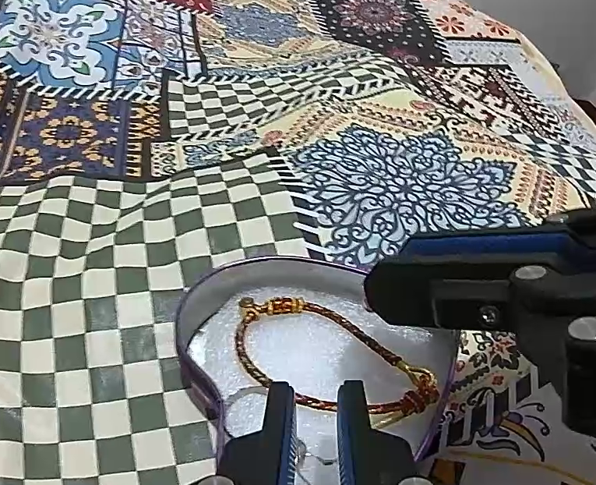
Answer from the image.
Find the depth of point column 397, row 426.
144 mm
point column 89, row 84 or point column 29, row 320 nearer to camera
Point column 29, row 320
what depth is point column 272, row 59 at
459 mm
